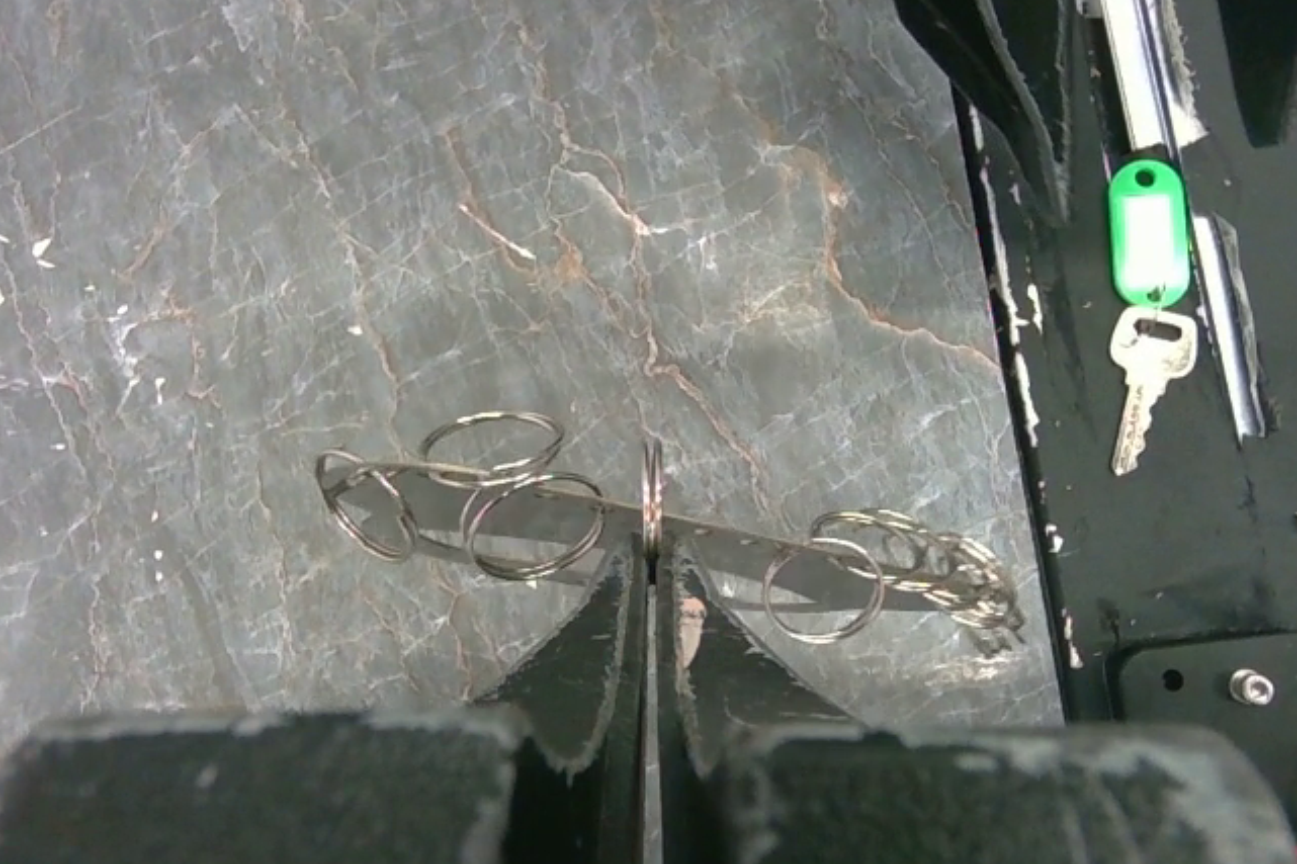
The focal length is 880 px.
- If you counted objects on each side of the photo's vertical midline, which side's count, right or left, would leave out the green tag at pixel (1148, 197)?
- left
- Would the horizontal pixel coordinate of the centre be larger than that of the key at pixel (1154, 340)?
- no
